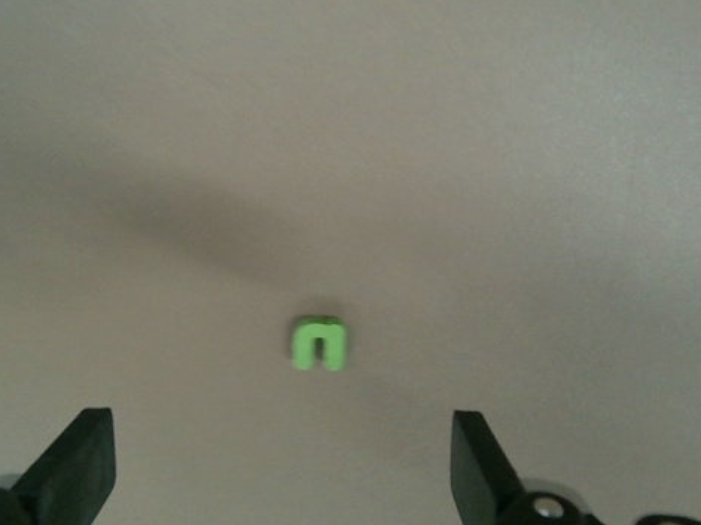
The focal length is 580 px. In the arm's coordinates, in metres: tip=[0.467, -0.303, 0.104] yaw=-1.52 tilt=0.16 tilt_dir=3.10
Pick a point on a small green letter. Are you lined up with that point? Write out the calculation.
Small green letter: pixel (325, 329)
Spot straight below the gripper: (300, 300)
Gap right in the image ≈ 0.011 m
Gap up in the image ≈ -0.012 m
Image right, in the arm's axes = (cos(yaw), sin(yaw)) = (cos(-1.52), sin(-1.52)) = (0.051, -0.999)
Image up, in the arm's axes = (-sin(yaw), cos(yaw)) = (0.999, 0.051)
Move = gap right × image right + gap up × image up = 0.011 × (0.051, -0.999) + (-0.012) × (0.999, 0.051) = (-0.011, -0.012) m
New position = tip + move = (0.467, -0.303) + (-0.011, -0.012) = (0.456, -0.315) m
Length of the move = √((-0.011)² + (-0.012)²) = 0.016 m
Lined up (within 0.02 m)? 0.016 < 0.02, so yes
